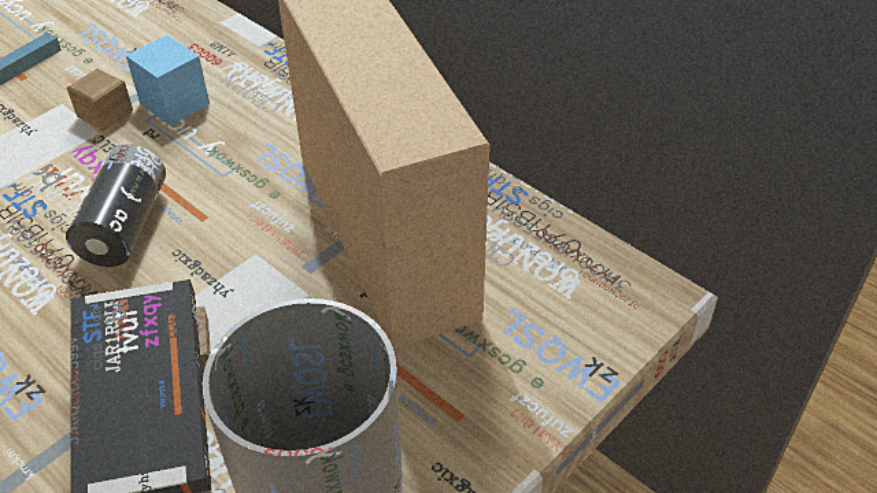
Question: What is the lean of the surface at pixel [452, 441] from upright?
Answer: roughly 90°

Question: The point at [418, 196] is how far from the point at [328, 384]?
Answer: roughly 8.6 cm

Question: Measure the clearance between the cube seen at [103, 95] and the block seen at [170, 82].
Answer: roughly 0.7 cm

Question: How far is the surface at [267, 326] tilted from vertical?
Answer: roughly 0°

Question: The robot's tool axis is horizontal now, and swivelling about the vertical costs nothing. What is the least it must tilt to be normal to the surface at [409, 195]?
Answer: roughly 0°

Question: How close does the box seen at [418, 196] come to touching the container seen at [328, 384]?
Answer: roughly 5.2 cm

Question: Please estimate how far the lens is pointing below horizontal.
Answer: roughly 46°

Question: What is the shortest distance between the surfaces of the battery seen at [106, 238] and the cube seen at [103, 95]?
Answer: roughly 5.2 cm

